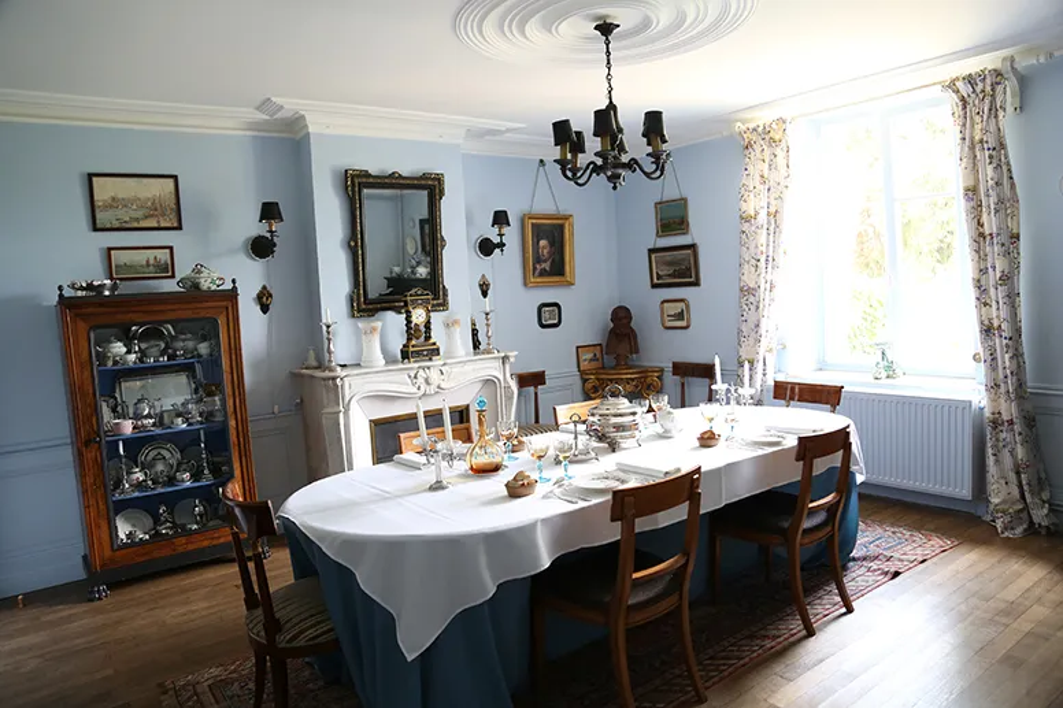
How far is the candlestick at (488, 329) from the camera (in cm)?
579.3
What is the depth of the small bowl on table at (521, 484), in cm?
286.9
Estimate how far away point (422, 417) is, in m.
3.196
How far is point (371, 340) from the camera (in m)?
5.102
